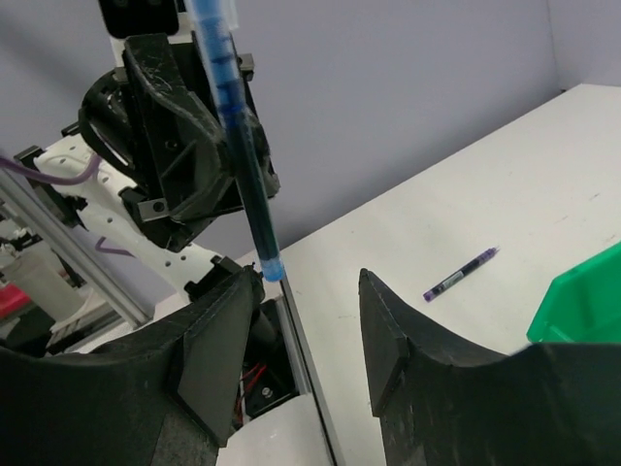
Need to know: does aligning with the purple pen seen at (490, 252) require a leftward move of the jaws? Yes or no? no
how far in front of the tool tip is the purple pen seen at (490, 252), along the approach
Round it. 22cm in the pointing direction.
